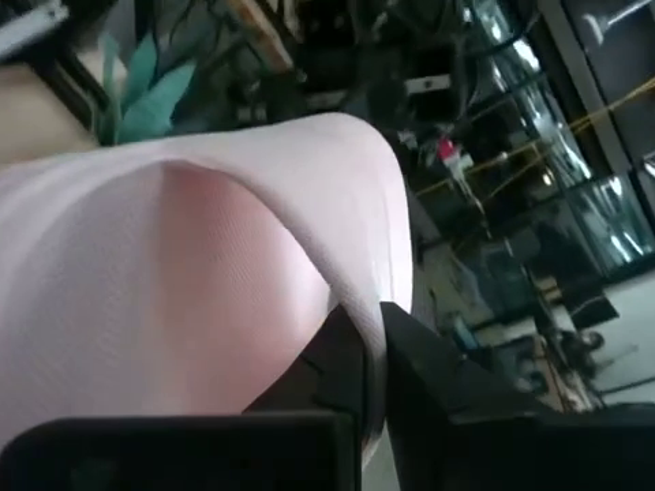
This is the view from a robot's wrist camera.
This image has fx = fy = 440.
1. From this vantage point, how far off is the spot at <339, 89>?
approximately 0.3 m
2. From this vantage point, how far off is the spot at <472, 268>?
approximately 4.8 m
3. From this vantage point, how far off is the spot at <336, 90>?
approximately 0.3 m
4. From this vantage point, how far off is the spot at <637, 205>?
approximately 4.2 m
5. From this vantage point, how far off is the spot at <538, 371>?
approximately 3.5 m
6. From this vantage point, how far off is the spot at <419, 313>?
approximately 4.1 m
